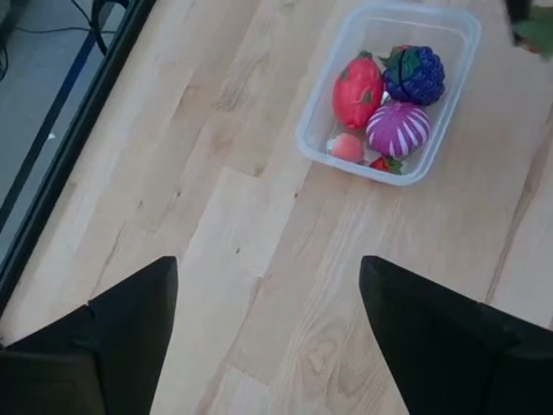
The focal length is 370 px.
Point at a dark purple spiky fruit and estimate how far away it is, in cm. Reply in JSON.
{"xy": [415, 69], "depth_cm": 32.5}
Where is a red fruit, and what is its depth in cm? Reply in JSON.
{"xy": [358, 84], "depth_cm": 34.7}
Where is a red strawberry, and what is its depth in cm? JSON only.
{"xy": [387, 165], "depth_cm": 34.3}
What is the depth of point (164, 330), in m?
0.092
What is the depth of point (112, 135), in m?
0.487
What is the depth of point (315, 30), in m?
0.432
